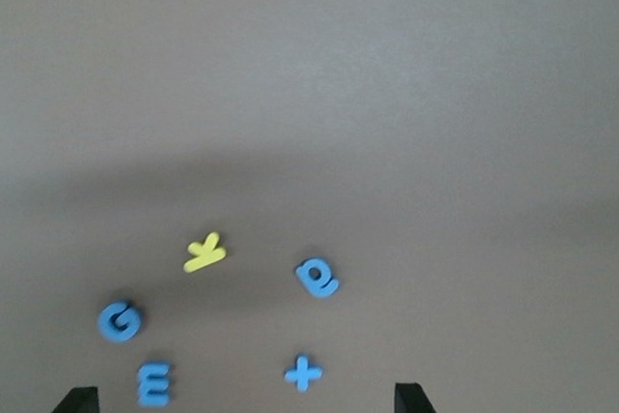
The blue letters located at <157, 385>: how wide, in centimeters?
2.7 centimeters
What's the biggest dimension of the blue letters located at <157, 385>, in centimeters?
3.9 centimeters
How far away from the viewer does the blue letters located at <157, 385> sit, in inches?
16.1 inches
